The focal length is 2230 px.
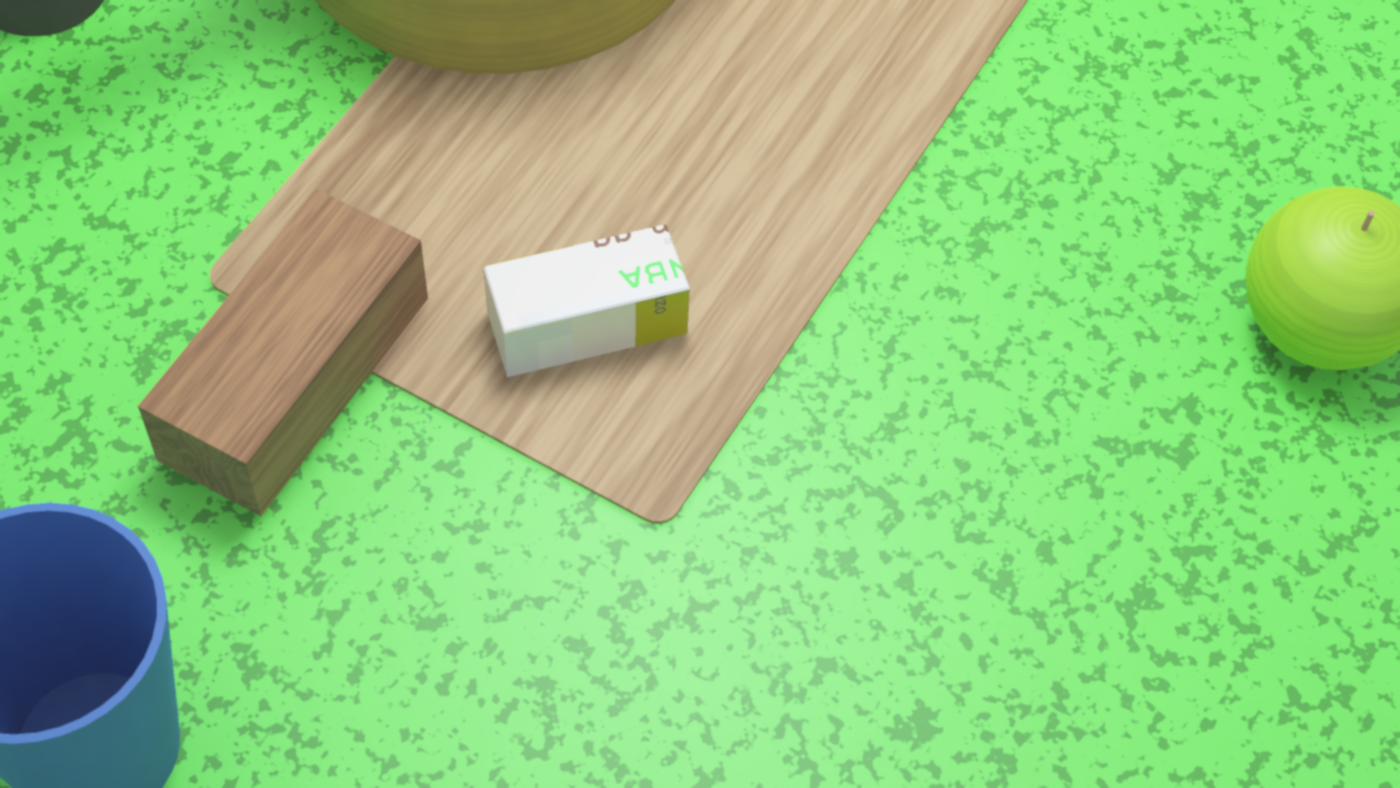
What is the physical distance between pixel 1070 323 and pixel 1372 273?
0.123 meters

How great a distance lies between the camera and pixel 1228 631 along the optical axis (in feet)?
2.761

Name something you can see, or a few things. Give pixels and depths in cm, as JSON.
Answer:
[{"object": "box", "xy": [587, 300], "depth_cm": 86.8}]

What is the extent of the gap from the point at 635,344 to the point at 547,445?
5.7 centimetres

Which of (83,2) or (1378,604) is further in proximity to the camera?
(83,2)

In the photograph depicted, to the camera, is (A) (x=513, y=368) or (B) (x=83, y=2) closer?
(A) (x=513, y=368)

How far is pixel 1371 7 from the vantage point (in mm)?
1009

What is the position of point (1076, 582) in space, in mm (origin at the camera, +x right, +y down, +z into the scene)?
(144, 72, 850)

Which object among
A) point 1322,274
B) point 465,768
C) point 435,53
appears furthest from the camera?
point 435,53

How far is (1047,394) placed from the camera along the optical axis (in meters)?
0.894

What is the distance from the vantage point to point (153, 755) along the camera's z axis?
0.763m

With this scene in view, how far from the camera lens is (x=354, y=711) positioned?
32.01 inches

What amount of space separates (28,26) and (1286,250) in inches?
21.27

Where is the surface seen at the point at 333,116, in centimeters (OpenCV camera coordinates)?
(-15.7, -11.9, 95.7)

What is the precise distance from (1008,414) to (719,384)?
0.116m

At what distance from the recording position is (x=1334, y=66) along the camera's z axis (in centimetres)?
99.0

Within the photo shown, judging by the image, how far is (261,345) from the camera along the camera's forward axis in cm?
84.4

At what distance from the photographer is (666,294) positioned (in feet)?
2.858
